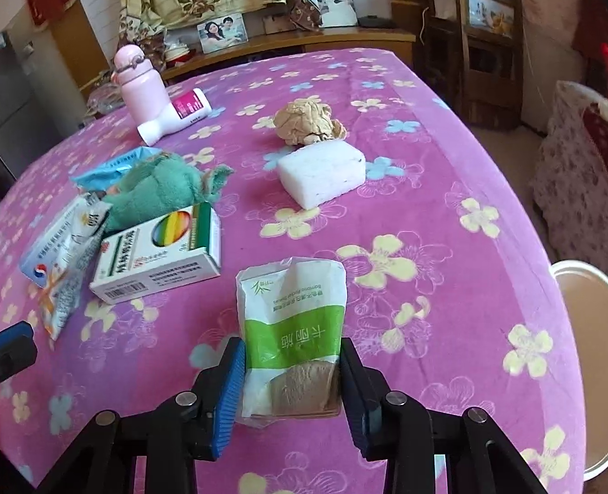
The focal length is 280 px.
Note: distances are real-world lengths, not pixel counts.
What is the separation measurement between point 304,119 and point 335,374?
21.8 centimetres

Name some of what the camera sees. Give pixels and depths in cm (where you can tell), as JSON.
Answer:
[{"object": "crumpled paper ball", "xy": [309, 121], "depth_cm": 23.8}, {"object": "white block", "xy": [323, 172], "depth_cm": 19.1}, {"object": "pink flowered tablecloth", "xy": [440, 208], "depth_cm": 19.4}, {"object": "cream bin", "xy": [597, 361]}, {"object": "green plush toy", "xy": [161, 186], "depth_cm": 19.5}]

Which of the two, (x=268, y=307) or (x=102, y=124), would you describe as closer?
(x=268, y=307)

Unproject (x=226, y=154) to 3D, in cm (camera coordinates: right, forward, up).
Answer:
(-8.4, 28.8, 10.5)

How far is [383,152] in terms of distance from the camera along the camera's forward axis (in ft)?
0.810

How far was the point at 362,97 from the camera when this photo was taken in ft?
1.112

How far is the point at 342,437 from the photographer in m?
0.111

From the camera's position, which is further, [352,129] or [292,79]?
[292,79]

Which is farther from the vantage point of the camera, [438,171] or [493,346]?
[438,171]

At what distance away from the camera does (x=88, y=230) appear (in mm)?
197

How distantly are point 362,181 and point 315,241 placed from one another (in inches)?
2.64

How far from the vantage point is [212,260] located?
0.170m

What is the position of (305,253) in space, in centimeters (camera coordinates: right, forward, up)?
(0.1, 18.4, -0.4)

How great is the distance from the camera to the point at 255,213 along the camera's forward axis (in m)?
0.217

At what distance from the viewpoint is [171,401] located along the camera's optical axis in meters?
0.067

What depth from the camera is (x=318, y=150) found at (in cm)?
20.7

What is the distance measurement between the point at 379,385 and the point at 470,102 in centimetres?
138.6

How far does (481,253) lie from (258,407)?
0.168m
